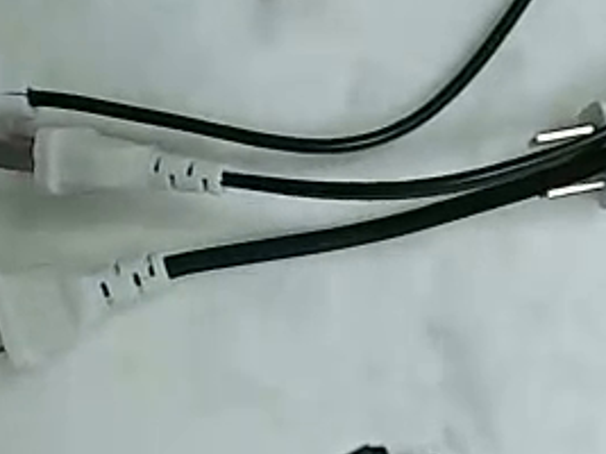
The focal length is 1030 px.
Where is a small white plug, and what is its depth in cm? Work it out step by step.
Position in the image: (44, 305)
Edge pixels: (47, 267), (56, 355)
Size in the image = √((56 − 47)² + (355 − 267)²) = 88 px
Actual size ≈ 2.1 cm
Distance = focal length × actual size ÷ size in the image = 1030 × 2.1 ÷ 88 = 24.6 cm
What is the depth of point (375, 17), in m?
0.240
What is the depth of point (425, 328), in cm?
24.2
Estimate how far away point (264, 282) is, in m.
0.242
